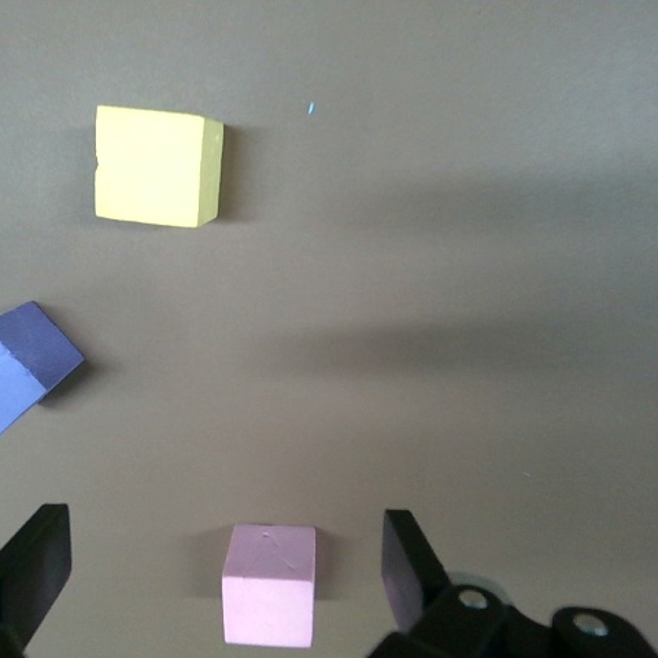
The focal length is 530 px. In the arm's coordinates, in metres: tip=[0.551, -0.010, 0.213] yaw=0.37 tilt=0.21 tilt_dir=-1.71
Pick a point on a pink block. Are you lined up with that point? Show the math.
Pink block: at (270, 558)
Going straight down, the gripper lands at: (277, 340)
Offset right in the picture ≈ -0.004 m
Offset up in the picture ≈ -0.156 m
Picture right, in the arm's axes = (cos(yaw), sin(yaw)) = (cos(0.37), sin(0.37)) = (0.932, 0.362)
Picture up, in the arm's axes = (-sin(yaw), cos(yaw)) = (-0.362, 0.932)
Move = offset right × picture right + offset up × picture up = -0.004 × (0.932, 0.362) + (-0.156) × (-0.362, 0.932) = (0.053, -0.147) m
New position = tip + move = (0.551, -0.010) + (0.053, -0.147) = (0.604, -0.157) m
Distance to move = √(0.053² + (-0.147)²) = 0.156 m
Lined up (within 0.02 m)? 0.156 ≥ 0.02, so no
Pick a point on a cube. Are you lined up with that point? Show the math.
Cube: at (156, 174)
Going straight down, the gripper lands at: (277, 340)
Offset right in the picture ≈ -0.059 m
Offset up in the picture ≈ 0.112 m
Picture right, in the arm's axes = (cos(yaw), sin(yaw)) = (cos(0.37), sin(0.37)) = (0.932, 0.362)
Picture up, in the arm's axes = (-sin(yaw), cos(yaw)) = (-0.362, 0.932)
Move = offset right × picture right + offset up × picture up = -0.059 × (0.932, 0.362) + 0.112 × (-0.362, 0.932) = (-0.096, 0.083) m
New position = tip + move = (0.551, -0.010) + (-0.096, 0.083) = (0.455, 0.073) m
Distance to move = √((-0.096)² + 0.083²) = 0.127 m
Lined up (within 0.02 m)? 0.127 ≥ 0.02, so no
